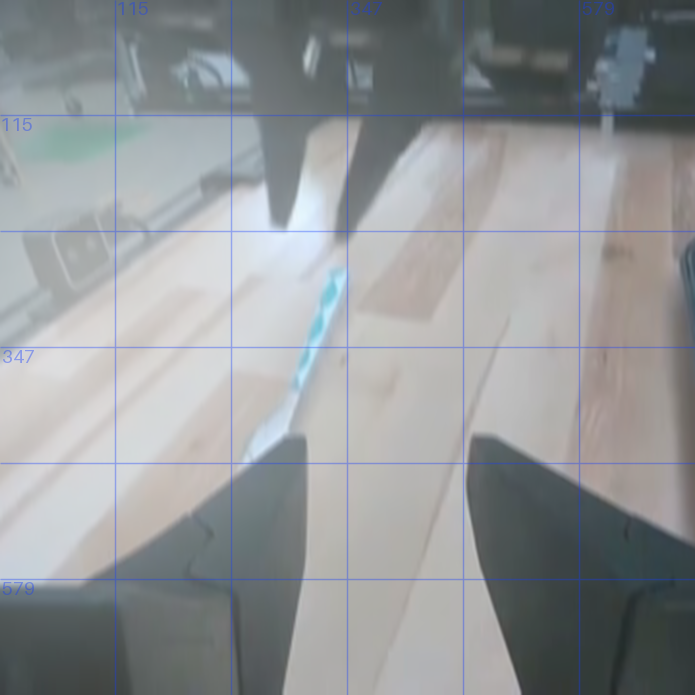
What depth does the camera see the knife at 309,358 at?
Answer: 33.9 cm
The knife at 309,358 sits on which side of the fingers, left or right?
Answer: left
